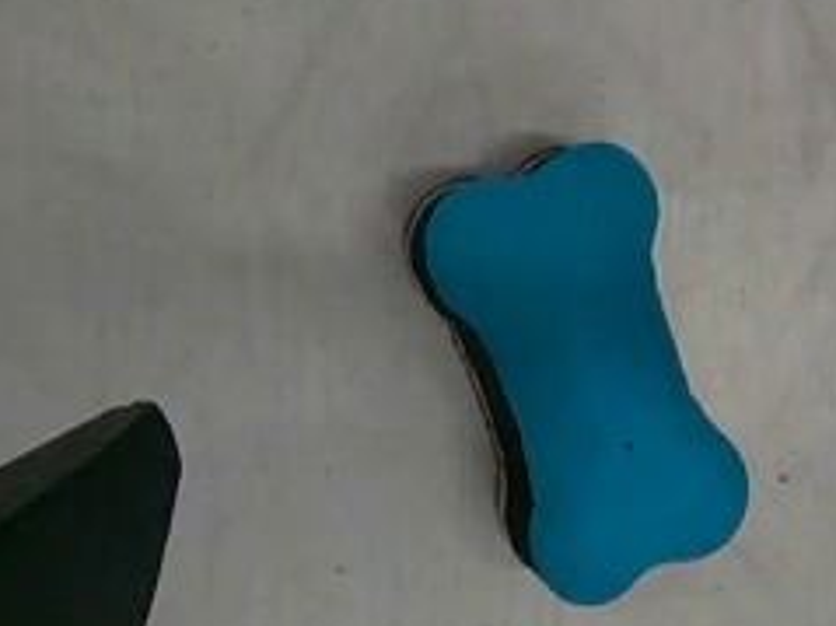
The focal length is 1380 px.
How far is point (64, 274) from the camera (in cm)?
21.1
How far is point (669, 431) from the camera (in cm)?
22.4
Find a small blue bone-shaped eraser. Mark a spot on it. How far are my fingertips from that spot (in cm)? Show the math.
Where the fingertips would meet: at (568, 435), depth: about 14.9 cm
Small blue bone-shaped eraser: at (533, 257), depth: about 21.6 cm
Forward = object depth - fingertip depth = 21.6 - 14.9 = 6.7 cm
Right of the fingertips: about -0.6 cm
Down from the fingertips: about -2.0 cm
Total distance = sqrt(forward^2 + right^2 + down^2) = sqrt(6.7^2 + (-0.6)^2 + (-2.0)^2) = 7.0 cm
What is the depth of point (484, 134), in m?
0.230
